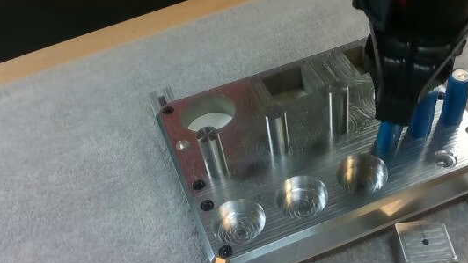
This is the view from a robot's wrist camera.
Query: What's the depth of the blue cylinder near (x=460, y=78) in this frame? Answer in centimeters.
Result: around 41.4 cm
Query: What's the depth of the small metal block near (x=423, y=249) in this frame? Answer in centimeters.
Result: around 40.7 cm
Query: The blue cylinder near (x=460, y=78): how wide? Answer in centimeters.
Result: around 1.8 cm
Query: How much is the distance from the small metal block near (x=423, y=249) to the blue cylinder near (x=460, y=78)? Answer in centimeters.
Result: around 13.4 cm
